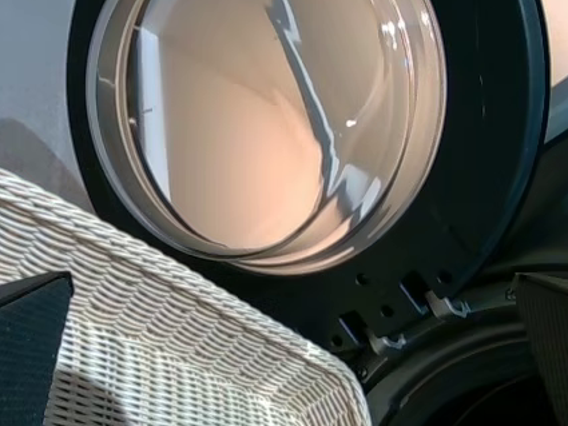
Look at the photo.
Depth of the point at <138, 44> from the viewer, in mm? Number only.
415
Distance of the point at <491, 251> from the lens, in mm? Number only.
388
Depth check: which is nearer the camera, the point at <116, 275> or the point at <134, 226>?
point at <116, 275>
